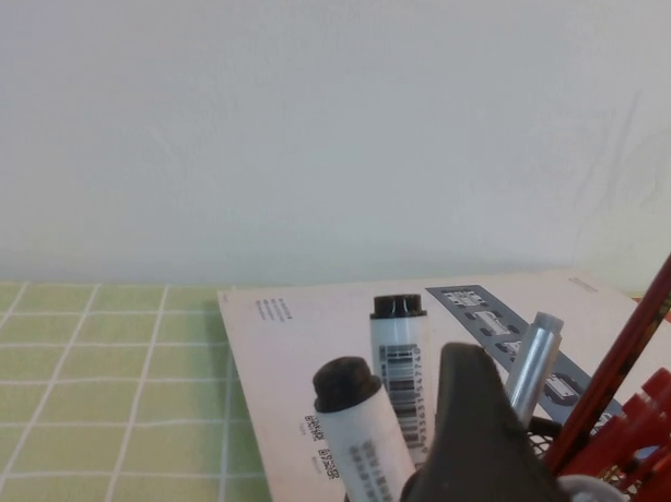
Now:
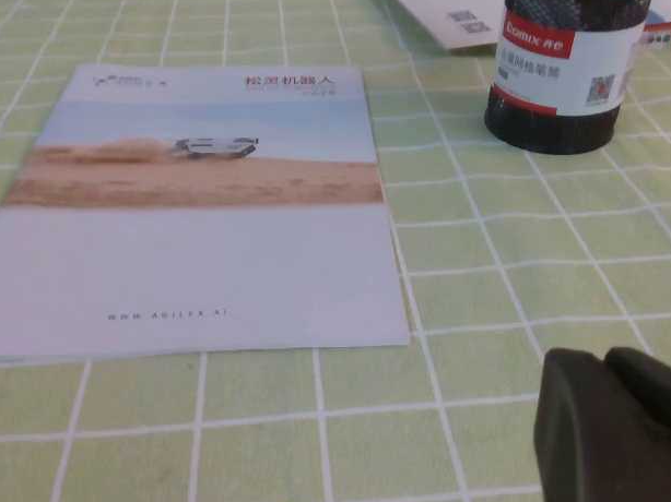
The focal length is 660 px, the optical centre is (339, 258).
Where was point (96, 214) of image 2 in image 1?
out of view
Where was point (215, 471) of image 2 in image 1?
out of view
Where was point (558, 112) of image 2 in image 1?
out of view
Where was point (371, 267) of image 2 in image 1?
out of view
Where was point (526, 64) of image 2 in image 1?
out of view
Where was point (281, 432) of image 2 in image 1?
out of view
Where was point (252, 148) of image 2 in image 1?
out of view
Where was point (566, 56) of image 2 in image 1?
out of view
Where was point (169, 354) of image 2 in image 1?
out of view
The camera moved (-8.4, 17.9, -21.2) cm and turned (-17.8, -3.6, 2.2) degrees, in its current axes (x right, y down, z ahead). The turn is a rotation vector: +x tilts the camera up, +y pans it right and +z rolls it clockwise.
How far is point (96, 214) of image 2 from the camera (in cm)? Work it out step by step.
Match in image 1: out of view, so can't triangulate
Depth by eye ≈ 37.0 cm
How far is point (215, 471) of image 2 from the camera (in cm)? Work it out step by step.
Match in image 1: out of view, so can't triangulate
Depth by eye ≈ 24.8 cm
